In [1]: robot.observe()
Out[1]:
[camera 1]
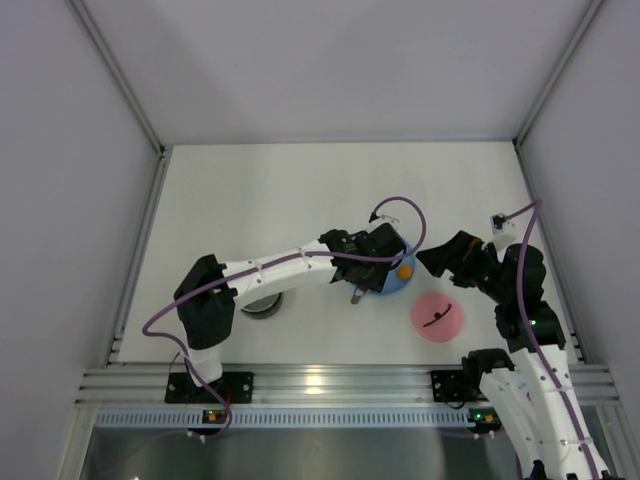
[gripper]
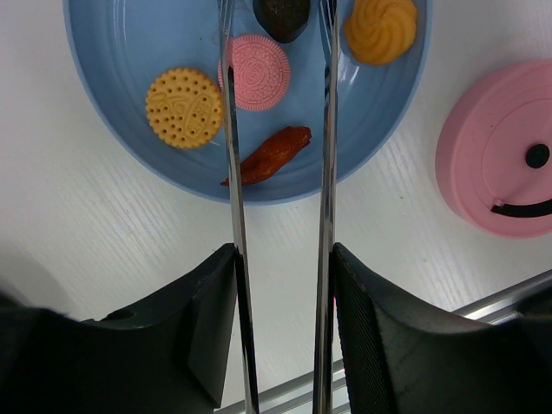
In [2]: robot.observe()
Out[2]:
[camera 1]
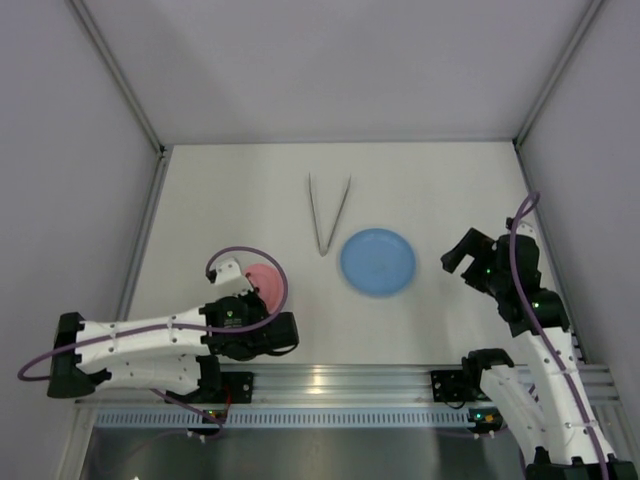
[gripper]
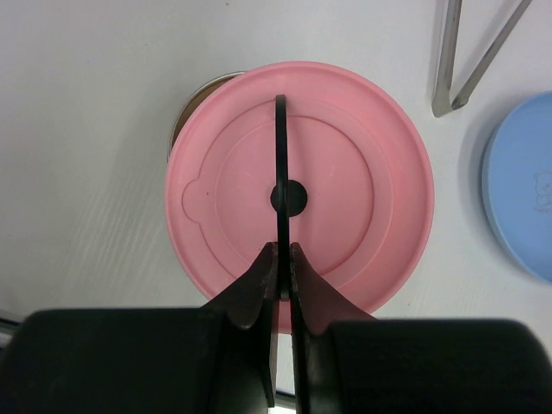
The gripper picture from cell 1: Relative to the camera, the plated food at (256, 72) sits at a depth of 8 inches.
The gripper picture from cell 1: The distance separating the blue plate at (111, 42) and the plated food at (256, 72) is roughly 3 inches.
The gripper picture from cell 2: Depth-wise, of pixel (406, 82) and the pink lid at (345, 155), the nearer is the pink lid at (345, 155).
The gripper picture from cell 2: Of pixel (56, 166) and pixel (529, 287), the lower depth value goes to pixel (56, 166).
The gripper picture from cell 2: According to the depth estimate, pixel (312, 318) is 3 inches from the camera.
